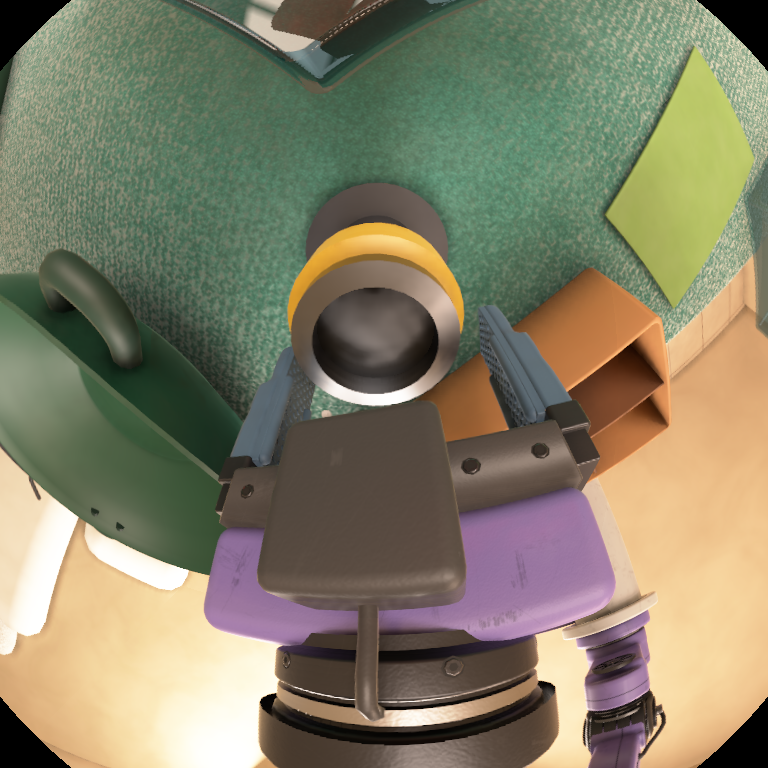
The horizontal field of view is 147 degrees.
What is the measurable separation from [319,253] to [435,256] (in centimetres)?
4.1

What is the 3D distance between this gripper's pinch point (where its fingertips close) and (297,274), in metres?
0.107

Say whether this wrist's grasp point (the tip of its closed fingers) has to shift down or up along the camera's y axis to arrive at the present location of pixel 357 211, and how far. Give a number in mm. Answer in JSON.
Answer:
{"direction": "up", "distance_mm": 92}

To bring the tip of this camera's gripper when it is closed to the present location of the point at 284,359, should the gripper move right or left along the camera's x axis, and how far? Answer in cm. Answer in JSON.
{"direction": "left", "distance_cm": 5.4}

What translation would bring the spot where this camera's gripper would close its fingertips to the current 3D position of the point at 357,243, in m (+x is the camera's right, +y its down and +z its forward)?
(-0.013, -0.028, -0.064)

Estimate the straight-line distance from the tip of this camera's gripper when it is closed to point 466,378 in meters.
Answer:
0.115

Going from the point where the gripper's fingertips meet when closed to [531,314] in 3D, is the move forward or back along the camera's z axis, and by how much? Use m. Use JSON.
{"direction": "forward", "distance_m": 0.069}

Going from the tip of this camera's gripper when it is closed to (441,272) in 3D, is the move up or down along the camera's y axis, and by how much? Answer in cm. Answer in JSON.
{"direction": "up", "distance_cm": 2.0}

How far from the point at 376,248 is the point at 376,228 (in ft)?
0.050

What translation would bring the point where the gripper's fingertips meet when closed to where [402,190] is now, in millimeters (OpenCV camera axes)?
(8, -105, 7)

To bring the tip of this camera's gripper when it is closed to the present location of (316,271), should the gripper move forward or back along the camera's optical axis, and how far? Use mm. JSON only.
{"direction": "back", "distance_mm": 59}

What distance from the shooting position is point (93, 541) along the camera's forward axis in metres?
0.881

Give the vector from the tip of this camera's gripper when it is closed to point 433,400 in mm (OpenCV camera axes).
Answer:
(41, 35, 111)

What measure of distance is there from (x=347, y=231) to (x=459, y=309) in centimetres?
5.3

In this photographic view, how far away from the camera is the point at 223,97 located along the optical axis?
0.371ft

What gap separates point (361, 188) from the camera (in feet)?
0.533

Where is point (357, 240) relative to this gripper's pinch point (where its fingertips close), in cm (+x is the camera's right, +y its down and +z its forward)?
(-1.3, -2.9, -6.4)

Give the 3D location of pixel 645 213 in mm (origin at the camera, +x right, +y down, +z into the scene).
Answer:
(222, -145, 154)

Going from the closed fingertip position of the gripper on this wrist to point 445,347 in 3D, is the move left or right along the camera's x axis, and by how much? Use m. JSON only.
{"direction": "right", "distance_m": 0.018}

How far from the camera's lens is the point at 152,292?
205 millimetres
